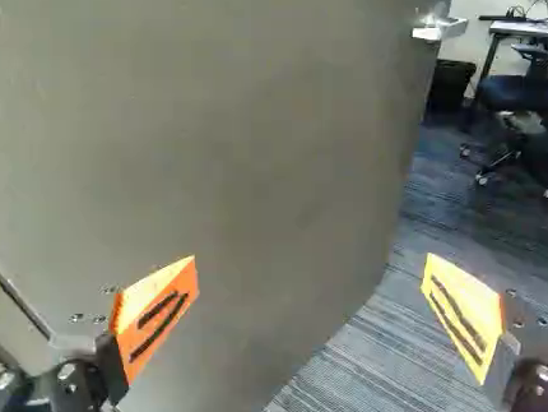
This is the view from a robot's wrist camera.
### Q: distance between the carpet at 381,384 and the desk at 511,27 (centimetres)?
Somewhere around 244.5 cm.

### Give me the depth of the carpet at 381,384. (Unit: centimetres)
I'd estimate 98.3 cm.

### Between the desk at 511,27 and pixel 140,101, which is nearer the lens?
Pixel 140,101 is closest.

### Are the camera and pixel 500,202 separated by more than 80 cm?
Yes.

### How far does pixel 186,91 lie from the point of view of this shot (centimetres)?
I'd estimate 36.6 cm.

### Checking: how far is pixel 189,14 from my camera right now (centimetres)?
It's 32.9 cm away.

